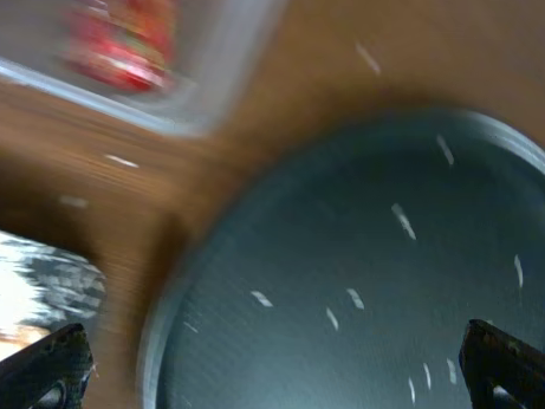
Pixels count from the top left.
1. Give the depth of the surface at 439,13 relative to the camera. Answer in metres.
0.274 metres
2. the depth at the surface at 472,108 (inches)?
11.1 inches
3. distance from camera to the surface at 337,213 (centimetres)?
25.8 centimetres
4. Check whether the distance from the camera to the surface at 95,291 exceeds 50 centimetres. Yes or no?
no
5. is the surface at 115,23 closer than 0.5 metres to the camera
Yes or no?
yes
